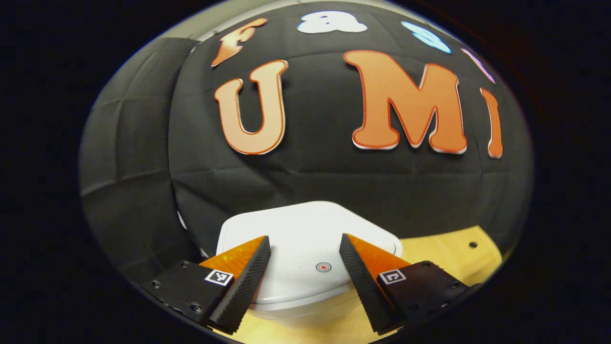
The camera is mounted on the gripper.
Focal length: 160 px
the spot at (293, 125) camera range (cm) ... 41
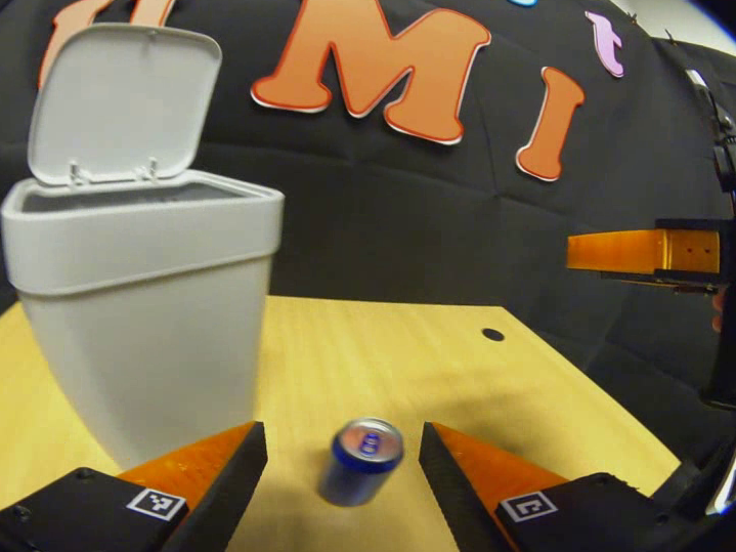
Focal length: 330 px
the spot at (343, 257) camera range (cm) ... 62
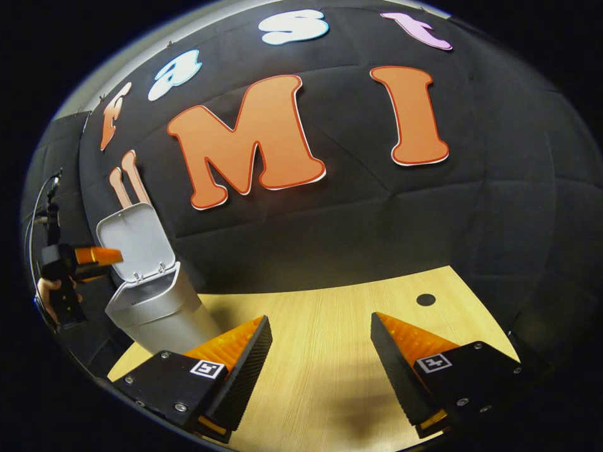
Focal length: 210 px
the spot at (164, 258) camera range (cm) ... 47
